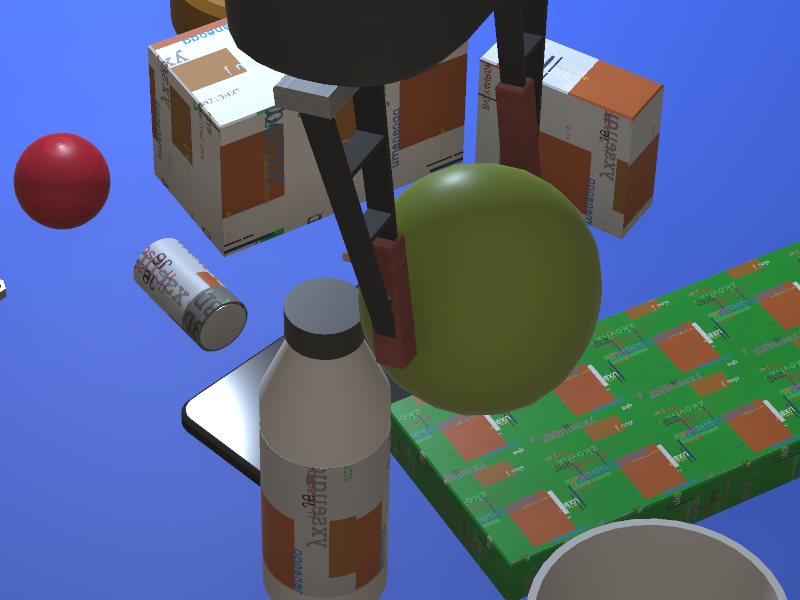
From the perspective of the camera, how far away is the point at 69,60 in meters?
1.406

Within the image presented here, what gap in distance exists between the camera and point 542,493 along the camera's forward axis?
117.7cm

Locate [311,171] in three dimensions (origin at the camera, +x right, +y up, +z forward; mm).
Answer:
(-39, 57, 1304)

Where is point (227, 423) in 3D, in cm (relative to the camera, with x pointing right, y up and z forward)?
(-7.1, -5.1, 122.3)

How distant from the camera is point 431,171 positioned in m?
1.348

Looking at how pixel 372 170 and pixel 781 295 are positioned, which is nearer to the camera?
pixel 372 170

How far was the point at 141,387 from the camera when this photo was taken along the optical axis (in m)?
1.249

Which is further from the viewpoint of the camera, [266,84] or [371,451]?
[266,84]

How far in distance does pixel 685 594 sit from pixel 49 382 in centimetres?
32.2

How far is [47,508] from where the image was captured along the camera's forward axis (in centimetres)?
119.8

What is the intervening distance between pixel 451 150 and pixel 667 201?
101 millimetres

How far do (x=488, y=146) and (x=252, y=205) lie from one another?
114 millimetres

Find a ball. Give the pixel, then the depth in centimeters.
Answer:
[61,181], 129.0 centimeters

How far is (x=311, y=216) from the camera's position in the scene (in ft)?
4.338

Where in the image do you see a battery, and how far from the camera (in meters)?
[190, 294], 1.255 meters

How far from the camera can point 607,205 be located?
1312 mm

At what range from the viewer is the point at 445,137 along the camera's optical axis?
1339 millimetres

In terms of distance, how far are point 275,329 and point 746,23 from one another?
1.020 feet

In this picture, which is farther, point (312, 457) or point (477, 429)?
point (477, 429)
